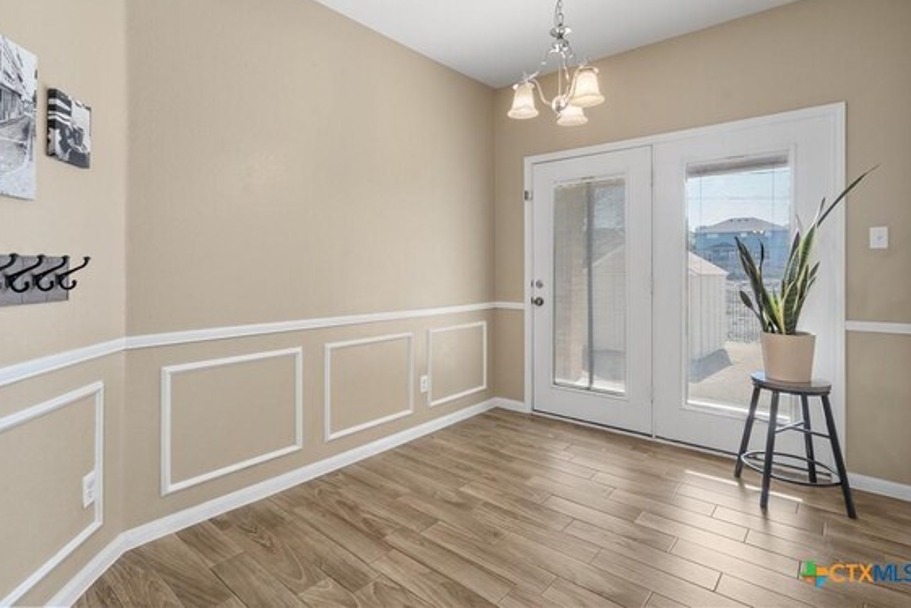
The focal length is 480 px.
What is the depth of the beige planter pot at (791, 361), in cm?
239.3
